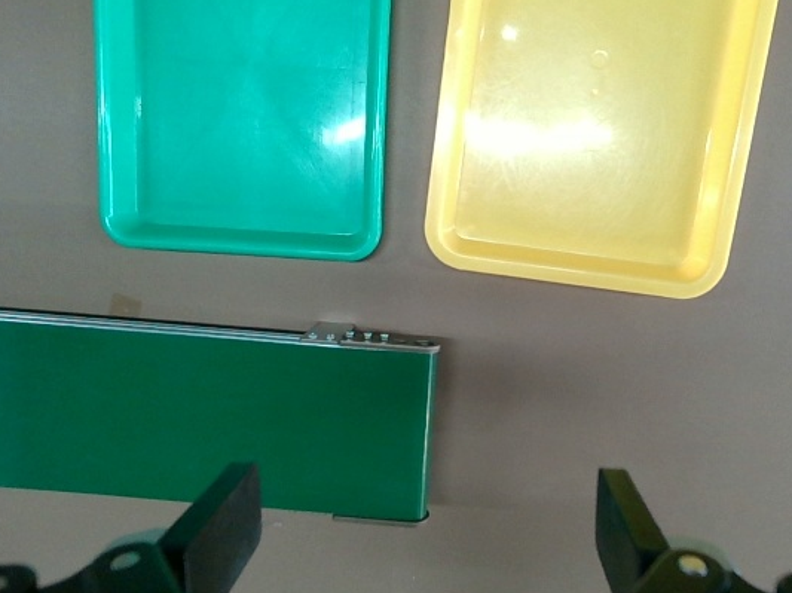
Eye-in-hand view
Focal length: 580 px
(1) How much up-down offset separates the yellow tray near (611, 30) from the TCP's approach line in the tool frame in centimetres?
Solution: 22.8 cm up.
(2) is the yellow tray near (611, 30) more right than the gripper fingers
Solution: Yes.
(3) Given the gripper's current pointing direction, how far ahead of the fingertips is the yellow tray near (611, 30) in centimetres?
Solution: 36.1 cm.
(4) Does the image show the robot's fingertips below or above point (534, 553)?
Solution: Above.
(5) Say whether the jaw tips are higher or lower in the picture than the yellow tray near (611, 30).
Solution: Lower.
